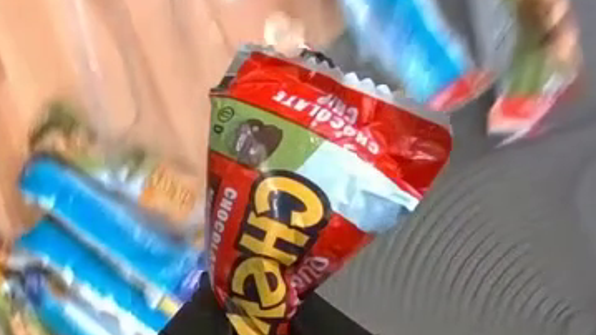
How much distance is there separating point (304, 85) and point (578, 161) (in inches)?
9.01

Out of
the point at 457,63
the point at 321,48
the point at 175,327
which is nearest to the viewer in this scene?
the point at 175,327

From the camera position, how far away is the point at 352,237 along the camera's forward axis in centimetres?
8.2

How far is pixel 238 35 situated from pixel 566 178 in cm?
17.7

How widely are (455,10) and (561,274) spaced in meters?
0.136

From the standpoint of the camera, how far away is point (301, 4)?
0.296 metres

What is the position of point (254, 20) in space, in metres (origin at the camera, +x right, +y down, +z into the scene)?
(-0.025, -0.079, 0.300)

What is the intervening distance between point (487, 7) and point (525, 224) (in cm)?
10.4

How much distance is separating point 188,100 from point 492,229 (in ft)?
0.561

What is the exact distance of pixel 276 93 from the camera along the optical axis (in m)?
0.084

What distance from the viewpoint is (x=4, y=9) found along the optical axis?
322 millimetres

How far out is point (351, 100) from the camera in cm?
8.3

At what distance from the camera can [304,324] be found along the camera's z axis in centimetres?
8.1

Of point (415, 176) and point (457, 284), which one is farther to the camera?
point (457, 284)

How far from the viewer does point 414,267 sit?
11.09 inches

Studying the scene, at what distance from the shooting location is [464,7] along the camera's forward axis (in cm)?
28.4

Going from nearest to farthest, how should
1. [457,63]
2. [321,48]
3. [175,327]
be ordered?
[175,327], [457,63], [321,48]

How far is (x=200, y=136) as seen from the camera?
0.301 metres

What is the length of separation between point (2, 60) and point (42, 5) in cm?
4.3

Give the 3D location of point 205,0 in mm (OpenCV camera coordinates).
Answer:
(-53, -93, 304)

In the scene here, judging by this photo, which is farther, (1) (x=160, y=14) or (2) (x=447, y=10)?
(1) (x=160, y=14)

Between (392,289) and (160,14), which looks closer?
(392,289)

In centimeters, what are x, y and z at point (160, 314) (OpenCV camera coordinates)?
(-7.4, 7.9, 27.9)
